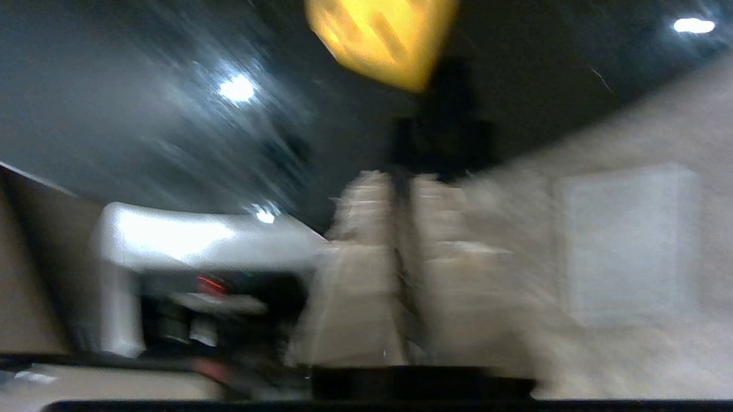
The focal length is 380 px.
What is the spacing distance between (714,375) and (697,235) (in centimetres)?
27.2

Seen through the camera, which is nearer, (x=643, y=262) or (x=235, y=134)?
(x=235, y=134)

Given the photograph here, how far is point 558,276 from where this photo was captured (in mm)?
674

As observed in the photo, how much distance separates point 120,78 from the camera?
0.240 m

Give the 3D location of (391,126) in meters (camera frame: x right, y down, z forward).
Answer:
(0.014, -0.045, 0.216)

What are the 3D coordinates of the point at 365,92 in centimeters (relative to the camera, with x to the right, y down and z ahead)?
(-0.1, -6.3, 21.1)

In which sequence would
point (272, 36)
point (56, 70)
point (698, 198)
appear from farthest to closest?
point (698, 198) > point (56, 70) > point (272, 36)

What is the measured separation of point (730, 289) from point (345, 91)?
2.516ft

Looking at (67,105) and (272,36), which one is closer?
(272,36)

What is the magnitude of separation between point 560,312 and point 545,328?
43 millimetres

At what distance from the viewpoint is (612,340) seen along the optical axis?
68.5cm

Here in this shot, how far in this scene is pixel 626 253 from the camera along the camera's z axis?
63.8 cm

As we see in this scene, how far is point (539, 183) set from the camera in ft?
2.097

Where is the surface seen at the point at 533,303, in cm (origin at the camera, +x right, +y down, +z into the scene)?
(30.8, 18.1, 69.8)

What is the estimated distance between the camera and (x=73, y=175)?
0.273 meters

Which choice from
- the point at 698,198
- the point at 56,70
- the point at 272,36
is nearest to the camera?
the point at 272,36

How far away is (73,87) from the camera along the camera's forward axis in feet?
0.818

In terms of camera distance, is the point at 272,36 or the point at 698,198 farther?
the point at 698,198

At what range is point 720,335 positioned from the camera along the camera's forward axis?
0.645 metres

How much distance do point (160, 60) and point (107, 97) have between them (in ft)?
0.169

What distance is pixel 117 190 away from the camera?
27.0cm

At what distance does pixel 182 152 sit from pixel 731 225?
2.581 ft

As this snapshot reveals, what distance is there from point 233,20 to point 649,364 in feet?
2.804
